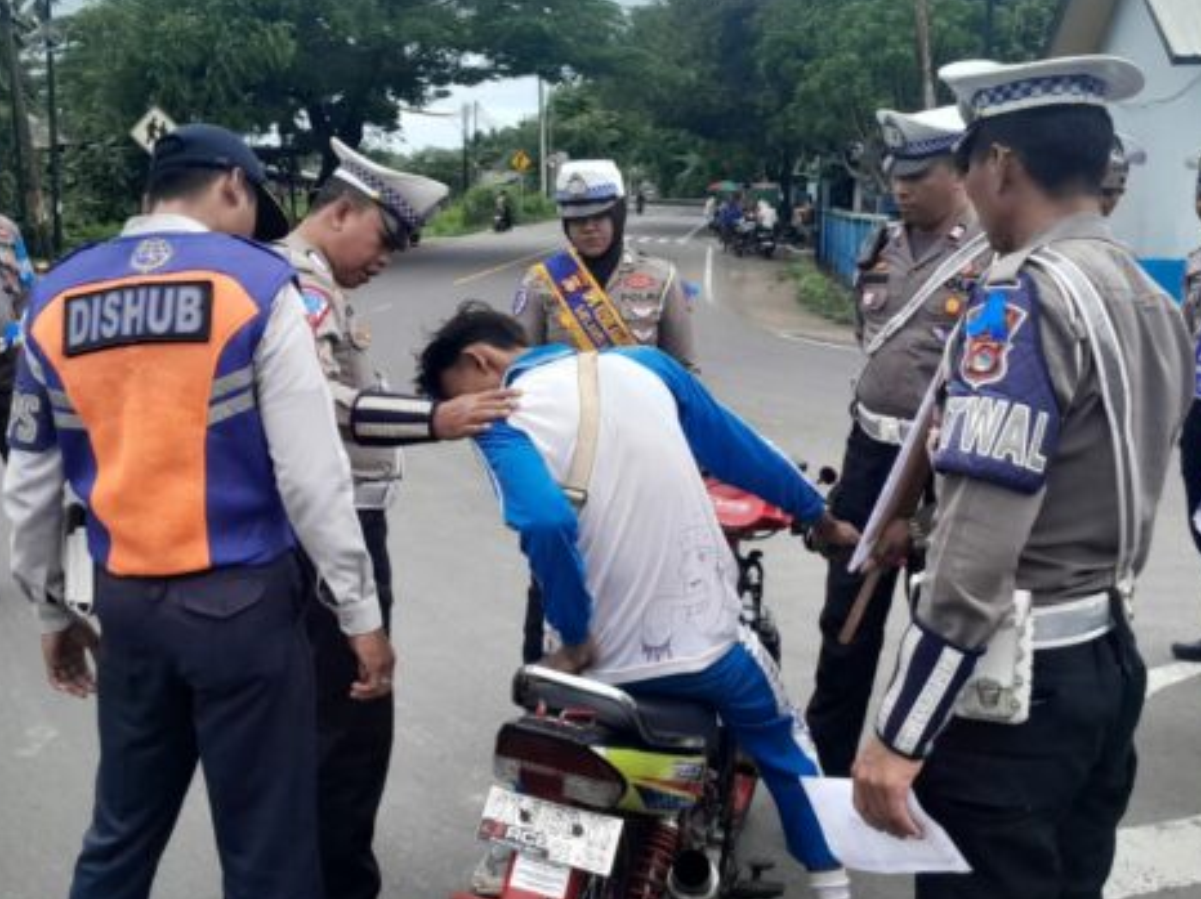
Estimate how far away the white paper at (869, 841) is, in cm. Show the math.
Opposite edges: (813, 812), (970, 866)
True size ~ 28.9 cm
Apparent size = sqrt((970 - 813)**2 + (866 - 812)**2) = 166 px
Focal length ~ 1330 px
Distance from the camera = focal length * true size / apparent size = 1330 * 28.9 / 166 = 231.5 cm
